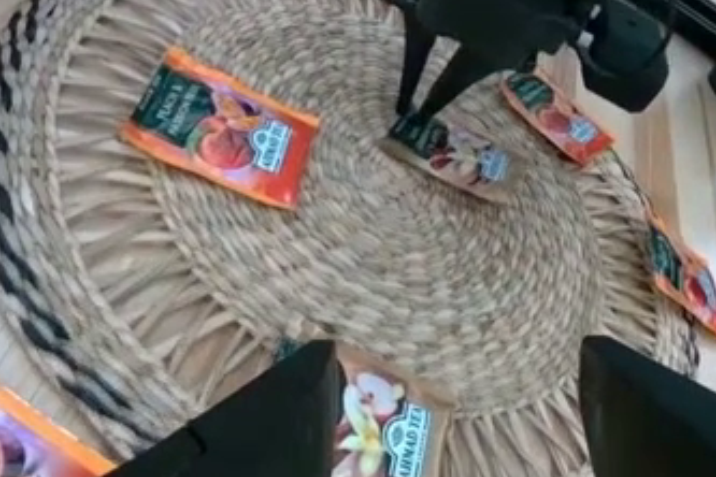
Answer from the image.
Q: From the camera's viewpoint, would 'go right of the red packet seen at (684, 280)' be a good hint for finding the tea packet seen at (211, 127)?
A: no
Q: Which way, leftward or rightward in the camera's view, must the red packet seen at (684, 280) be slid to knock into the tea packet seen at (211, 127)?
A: leftward
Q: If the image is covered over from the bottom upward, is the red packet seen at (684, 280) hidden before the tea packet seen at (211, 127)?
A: yes
